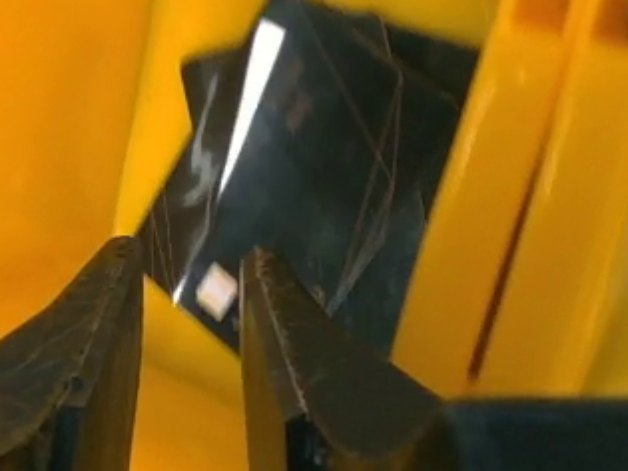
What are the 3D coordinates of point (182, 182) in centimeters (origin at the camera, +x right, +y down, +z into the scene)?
(-3.4, -1.4, 21.8)

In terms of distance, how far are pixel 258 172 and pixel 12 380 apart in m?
0.130

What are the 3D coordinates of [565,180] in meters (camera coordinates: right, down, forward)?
(0.031, -0.007, 0.111)

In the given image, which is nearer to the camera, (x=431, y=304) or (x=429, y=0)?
(x=431, y=304)

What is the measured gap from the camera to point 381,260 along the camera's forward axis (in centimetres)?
19.9

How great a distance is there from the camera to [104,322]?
0.102 m

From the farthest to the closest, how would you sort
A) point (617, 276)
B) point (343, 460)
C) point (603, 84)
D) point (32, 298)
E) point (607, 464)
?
1. point (32, 298)
2. point (617, 276)
3. point (603, 84)
4. point (343, 460)
5. point (607, 464)

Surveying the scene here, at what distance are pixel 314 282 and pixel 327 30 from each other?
59mm

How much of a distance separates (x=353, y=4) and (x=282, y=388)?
12.0 cm

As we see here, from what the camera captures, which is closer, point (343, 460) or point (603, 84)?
point (343, 460)

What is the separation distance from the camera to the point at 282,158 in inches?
8.02

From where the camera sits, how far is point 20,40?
176 mm

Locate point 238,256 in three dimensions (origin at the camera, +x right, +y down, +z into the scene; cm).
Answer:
(-1.9, 0.5, 21.5)

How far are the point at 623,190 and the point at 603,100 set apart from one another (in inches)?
0.44

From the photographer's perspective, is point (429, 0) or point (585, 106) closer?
point (585, 106)

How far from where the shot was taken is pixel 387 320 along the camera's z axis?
202mm

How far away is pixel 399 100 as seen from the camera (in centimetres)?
19.0

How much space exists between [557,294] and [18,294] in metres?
0.137

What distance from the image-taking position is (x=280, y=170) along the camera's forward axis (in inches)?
8.06

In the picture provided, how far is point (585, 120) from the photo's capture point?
10.8 centimetres

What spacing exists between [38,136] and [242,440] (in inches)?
3.54

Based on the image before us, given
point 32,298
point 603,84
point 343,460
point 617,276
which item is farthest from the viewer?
point 32,298

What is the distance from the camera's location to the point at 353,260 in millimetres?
202
